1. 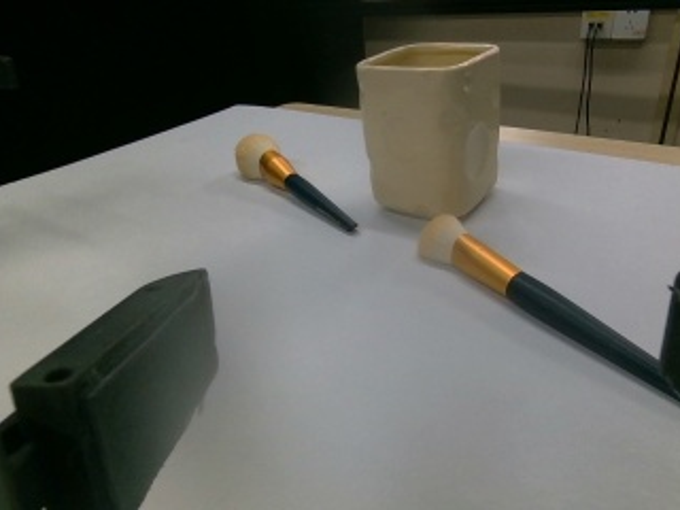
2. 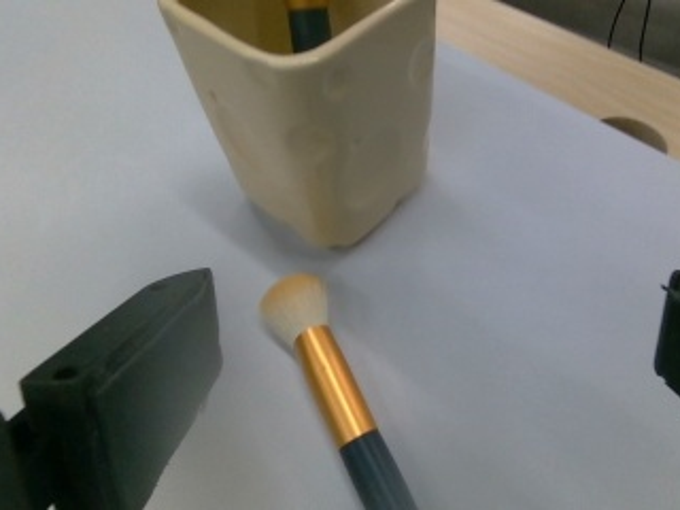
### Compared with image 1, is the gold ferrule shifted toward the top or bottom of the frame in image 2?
bottom

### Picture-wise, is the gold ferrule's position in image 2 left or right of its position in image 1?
left

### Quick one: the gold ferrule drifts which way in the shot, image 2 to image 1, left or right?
right

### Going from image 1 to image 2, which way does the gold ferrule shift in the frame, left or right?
left

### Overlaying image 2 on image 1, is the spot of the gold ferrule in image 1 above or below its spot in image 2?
above

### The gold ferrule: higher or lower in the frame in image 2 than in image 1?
lower

